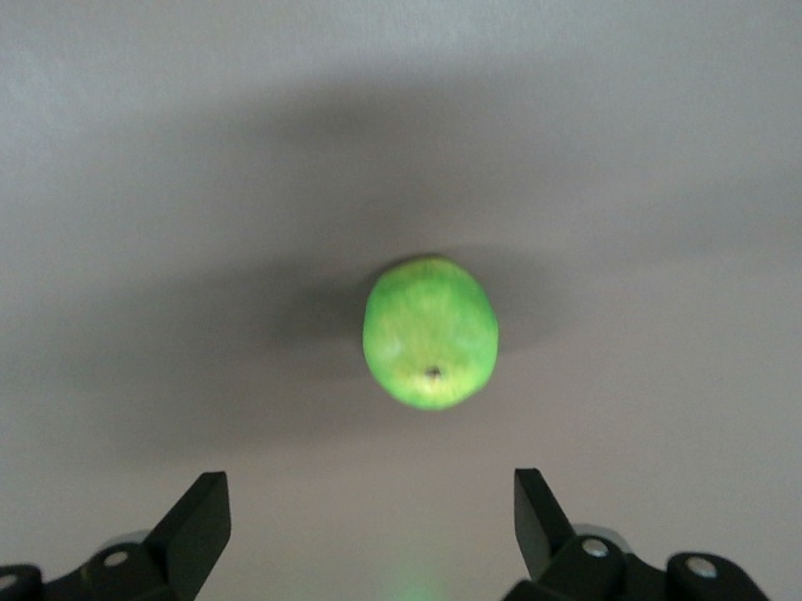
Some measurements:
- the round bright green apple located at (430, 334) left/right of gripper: Right.
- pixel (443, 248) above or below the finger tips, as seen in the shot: Above.
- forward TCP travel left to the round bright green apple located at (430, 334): 8.9 centimetres.
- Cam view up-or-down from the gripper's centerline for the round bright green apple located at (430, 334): Up.
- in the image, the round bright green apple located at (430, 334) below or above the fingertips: Above.
